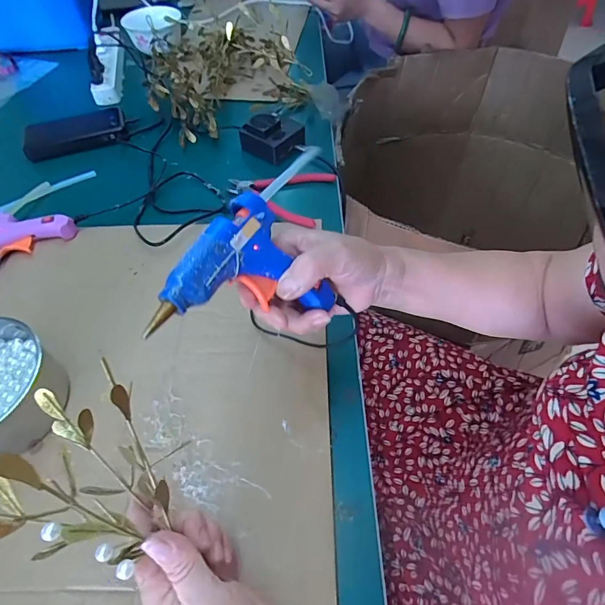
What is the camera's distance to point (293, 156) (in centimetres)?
64.1

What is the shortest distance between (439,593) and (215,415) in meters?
0.292

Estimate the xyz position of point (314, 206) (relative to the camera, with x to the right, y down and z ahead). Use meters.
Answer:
(0.018, -0.146, 0.610)

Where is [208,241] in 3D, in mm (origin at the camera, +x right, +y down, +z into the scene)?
(-62, -40, 263)

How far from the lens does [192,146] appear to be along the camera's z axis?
2.231 ft

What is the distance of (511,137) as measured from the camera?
101.5 centimetres

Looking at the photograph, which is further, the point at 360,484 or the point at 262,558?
the point at 360,484

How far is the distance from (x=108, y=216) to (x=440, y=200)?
2.881ft

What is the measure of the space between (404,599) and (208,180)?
57.7 cm

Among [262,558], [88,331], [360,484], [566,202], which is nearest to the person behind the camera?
[262,558]

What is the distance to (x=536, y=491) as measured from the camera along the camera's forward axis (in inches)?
10.79

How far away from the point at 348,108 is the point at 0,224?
58.2 centimetres

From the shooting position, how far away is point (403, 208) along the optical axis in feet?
3.730

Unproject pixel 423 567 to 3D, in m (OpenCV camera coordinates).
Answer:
(0.129, 0.282, 0.427)

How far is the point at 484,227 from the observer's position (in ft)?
3.716

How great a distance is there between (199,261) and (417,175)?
96.7cm

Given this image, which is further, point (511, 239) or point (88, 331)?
point (511, 239)

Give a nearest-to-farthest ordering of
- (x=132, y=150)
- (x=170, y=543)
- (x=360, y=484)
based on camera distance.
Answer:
(x=170, y=543), (x=360, y=484), (x=132, y=150)

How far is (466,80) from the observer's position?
918 mm

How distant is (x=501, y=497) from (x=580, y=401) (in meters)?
0.145

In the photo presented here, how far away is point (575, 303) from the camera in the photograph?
0.355m

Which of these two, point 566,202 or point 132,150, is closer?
point 132,150

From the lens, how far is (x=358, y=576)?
0.314 m
